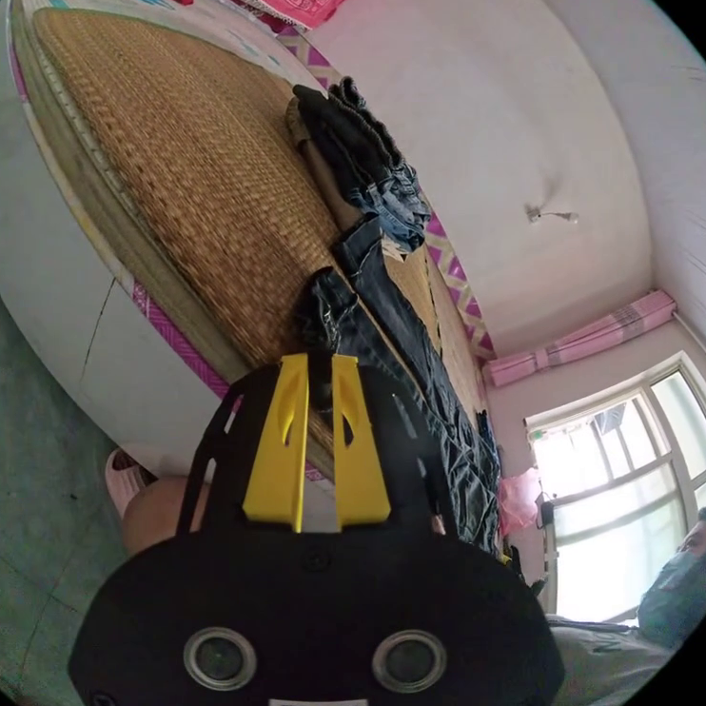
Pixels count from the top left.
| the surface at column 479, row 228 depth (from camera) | 386.0 centimeters |
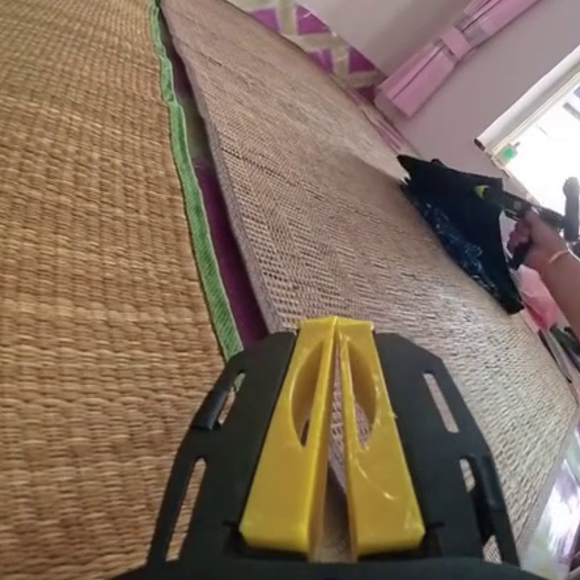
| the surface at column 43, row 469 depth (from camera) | 24.9 centimeters |
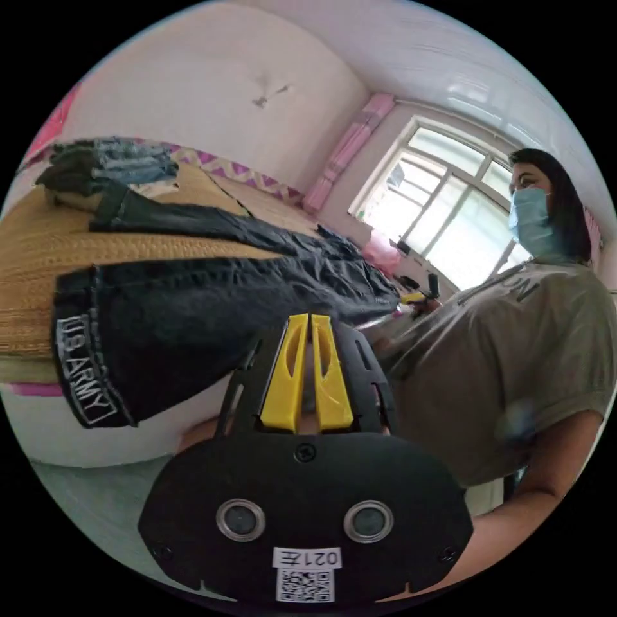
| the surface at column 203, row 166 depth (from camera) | 255.7 centimeters |
